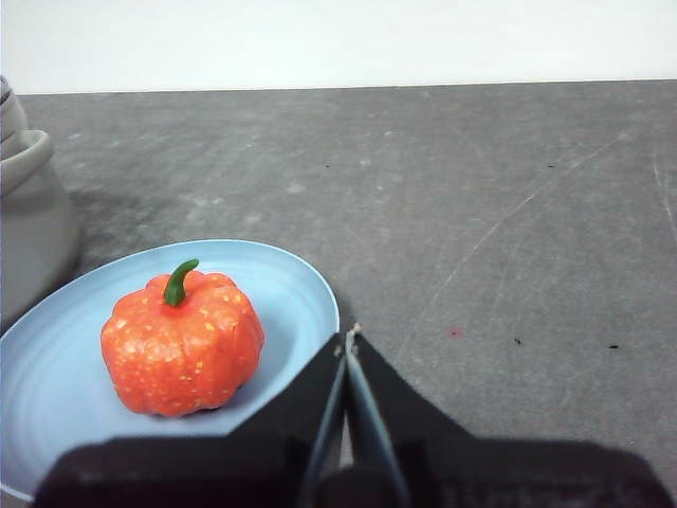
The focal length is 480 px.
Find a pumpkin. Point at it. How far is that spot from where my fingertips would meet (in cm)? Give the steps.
Where the fingertips would meet: at (346, 344), depth ≈ 13.4 cm
Pumpkin: at (181, 343), depth ≈ 22.6 cm
Ahead = object depth - fingertip depth = 22.6 - 13.4 = 9.2 cm
Right of the fingertips ≈ -7.8 cm
Down from the fingertips ≈ 1.7 cm
Total distance = √(ahead² + right² + down²) = √(9.2² + (-7.8)² + 1.7²) = 12.2 cm
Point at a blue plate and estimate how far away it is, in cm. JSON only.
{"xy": [65, 349], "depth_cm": 29.6}
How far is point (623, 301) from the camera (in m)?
0.304
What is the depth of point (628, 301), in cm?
30.3
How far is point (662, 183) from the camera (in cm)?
41.8
